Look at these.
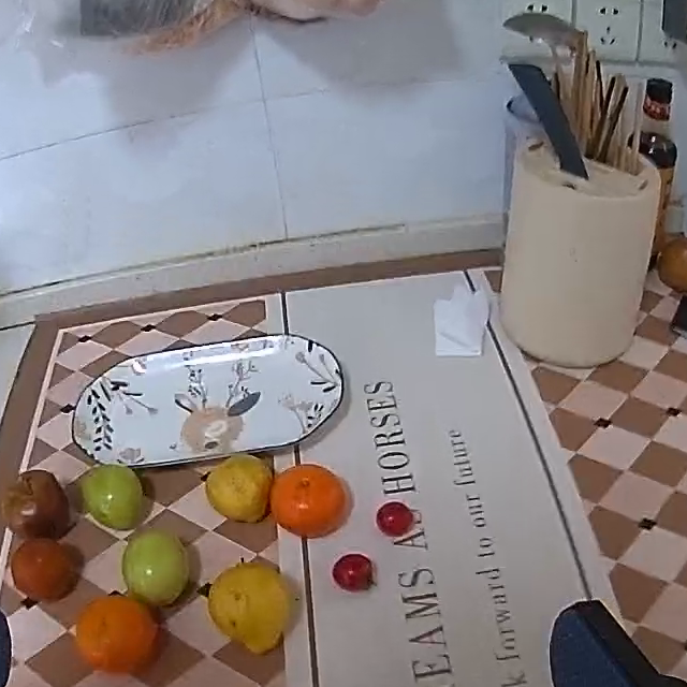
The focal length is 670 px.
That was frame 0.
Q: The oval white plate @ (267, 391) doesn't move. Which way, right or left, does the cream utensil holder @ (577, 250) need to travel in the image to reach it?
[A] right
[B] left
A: B
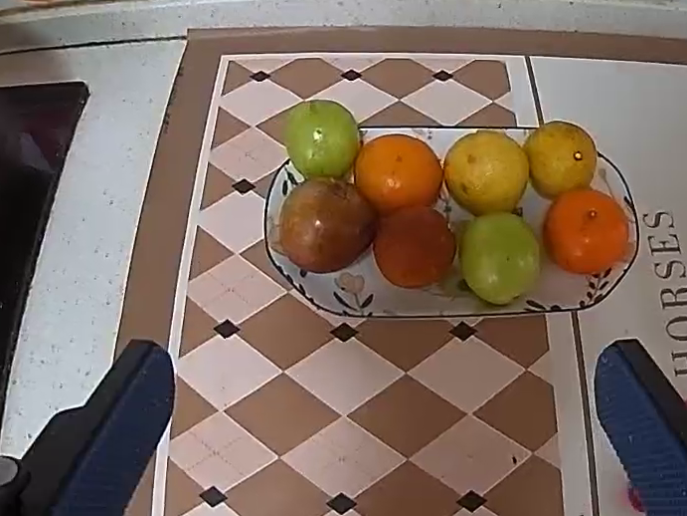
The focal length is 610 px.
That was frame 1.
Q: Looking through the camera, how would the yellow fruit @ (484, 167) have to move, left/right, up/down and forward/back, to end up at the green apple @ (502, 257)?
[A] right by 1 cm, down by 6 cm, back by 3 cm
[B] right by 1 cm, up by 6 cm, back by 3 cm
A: A
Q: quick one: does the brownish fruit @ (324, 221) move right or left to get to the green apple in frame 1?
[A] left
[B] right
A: B
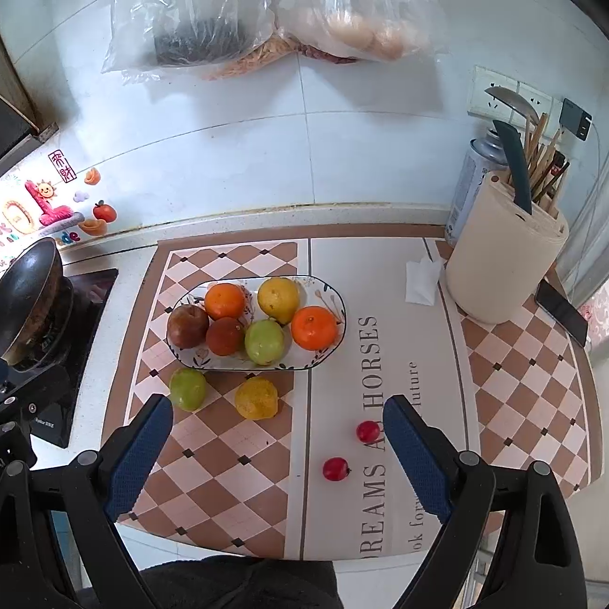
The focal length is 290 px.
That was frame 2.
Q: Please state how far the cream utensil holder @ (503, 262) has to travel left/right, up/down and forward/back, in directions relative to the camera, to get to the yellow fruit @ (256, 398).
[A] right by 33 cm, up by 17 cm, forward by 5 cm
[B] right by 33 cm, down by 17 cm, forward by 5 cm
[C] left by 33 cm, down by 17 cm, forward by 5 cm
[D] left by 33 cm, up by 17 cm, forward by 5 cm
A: C
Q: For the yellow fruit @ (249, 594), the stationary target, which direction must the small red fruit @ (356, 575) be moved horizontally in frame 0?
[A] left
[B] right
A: A
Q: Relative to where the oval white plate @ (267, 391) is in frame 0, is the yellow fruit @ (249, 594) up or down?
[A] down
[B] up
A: A
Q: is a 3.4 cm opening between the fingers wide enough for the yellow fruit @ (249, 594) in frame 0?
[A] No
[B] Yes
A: A
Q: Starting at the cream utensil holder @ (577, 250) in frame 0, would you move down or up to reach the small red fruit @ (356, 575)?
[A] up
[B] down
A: B
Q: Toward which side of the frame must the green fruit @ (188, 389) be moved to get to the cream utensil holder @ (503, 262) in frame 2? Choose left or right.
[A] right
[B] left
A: A
